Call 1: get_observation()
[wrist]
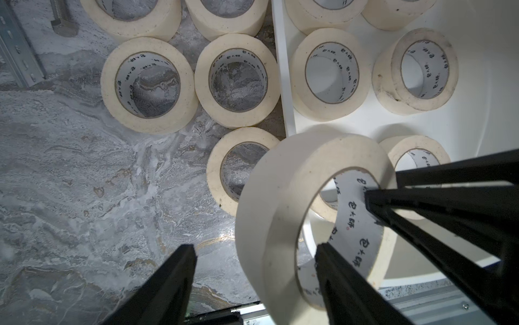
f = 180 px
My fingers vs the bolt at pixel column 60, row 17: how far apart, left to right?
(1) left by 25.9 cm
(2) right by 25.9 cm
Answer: 1
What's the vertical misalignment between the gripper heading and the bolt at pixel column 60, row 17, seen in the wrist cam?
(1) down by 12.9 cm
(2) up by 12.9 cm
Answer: 2
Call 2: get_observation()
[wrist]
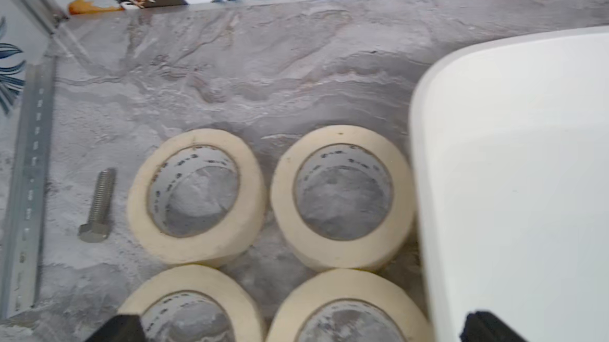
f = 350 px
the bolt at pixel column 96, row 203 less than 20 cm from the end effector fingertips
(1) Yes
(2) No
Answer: 2
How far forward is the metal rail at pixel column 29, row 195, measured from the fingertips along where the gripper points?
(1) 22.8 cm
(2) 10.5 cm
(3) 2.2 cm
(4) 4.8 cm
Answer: 1
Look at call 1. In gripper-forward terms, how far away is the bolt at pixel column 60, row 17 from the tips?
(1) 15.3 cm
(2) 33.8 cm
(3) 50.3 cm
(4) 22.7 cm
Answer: 4
